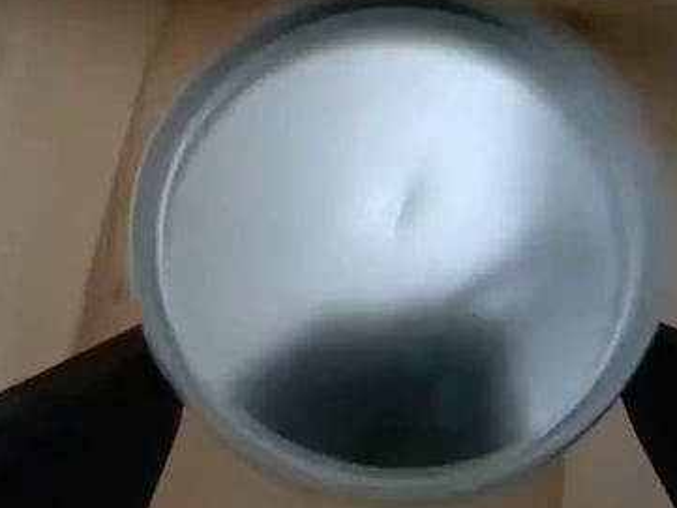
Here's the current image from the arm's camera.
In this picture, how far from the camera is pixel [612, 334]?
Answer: Roughly 0.079 m.
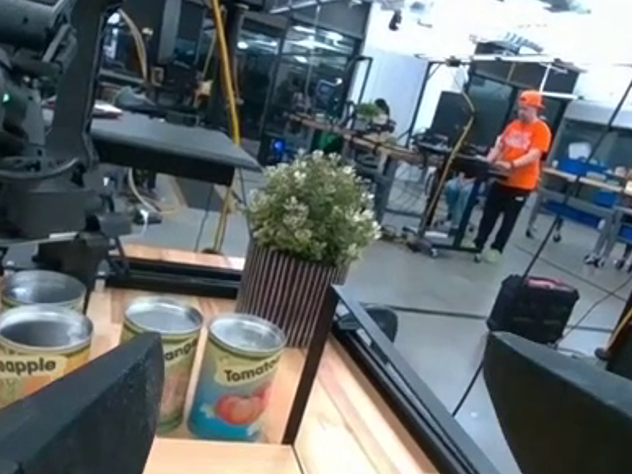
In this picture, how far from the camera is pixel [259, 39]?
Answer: Roughly 4.694 m.
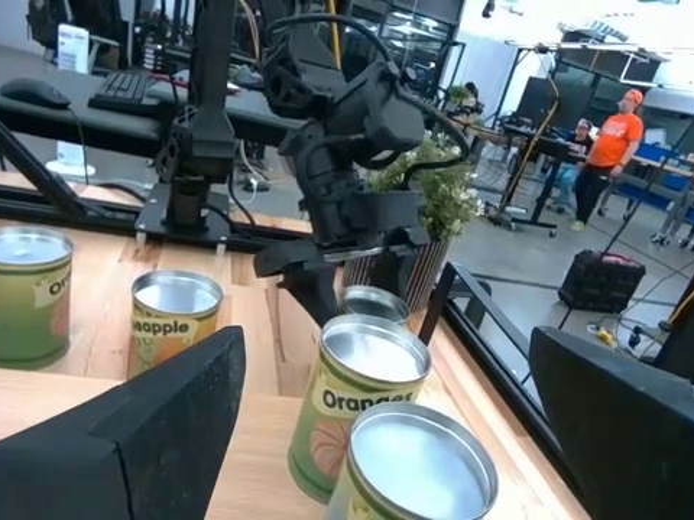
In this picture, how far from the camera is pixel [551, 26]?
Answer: Roughly 4.366 m.
